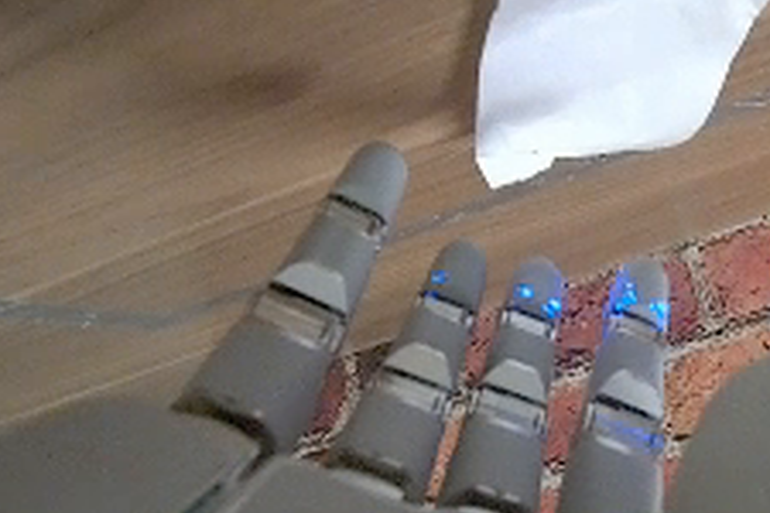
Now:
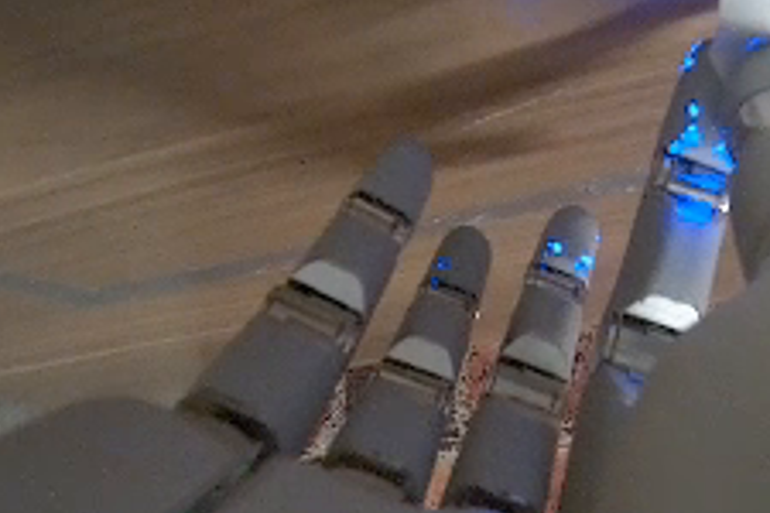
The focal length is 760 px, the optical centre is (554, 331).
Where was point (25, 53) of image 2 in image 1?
[158, 162]
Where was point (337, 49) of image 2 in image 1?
[354, 126]
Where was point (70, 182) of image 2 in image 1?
[164, 237]
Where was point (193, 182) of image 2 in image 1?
[249, 223]
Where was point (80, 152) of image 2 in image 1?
[177, 216]
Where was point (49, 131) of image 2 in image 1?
[160, 206]
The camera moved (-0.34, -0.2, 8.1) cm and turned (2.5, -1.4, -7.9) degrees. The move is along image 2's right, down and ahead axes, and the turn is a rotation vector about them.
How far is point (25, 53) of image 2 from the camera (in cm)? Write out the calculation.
Match in image 1: (158, 162)
Lens distortion: small, but non-square pixels can throw off triangulation
Depth ≈ 14.1 cm
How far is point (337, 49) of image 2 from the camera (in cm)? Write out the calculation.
Match in image 1: (354, 126)
Lens distortion: small, but non-square pixels can throw off triangulation
Depth ≈ 15.3 cm
